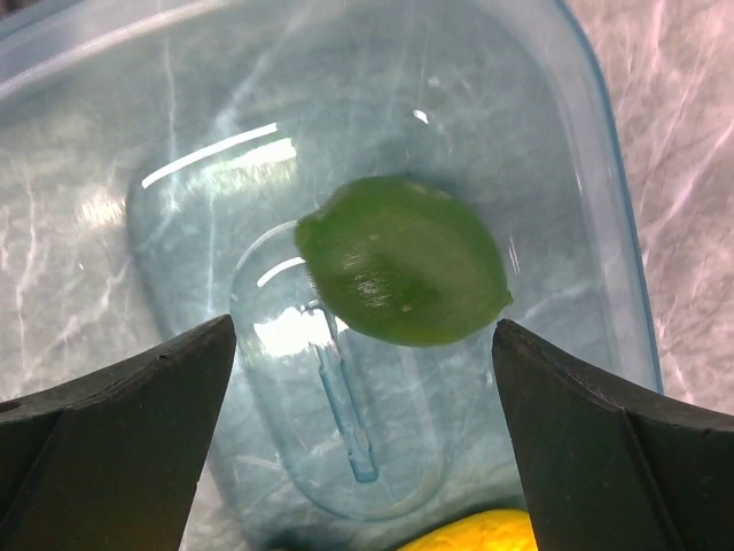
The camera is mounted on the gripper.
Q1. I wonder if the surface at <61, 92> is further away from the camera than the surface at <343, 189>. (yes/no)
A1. yes

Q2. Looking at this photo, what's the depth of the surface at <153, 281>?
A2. 239 millimeters

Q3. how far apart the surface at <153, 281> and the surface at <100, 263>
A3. 30 millimeters

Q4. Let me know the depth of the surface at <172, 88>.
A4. 215 millimeters

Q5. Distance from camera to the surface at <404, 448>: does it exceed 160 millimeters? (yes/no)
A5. yes

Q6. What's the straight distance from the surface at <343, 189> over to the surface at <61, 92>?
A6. 154 millimeters

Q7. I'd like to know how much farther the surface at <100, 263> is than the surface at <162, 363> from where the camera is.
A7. 135 millimeters

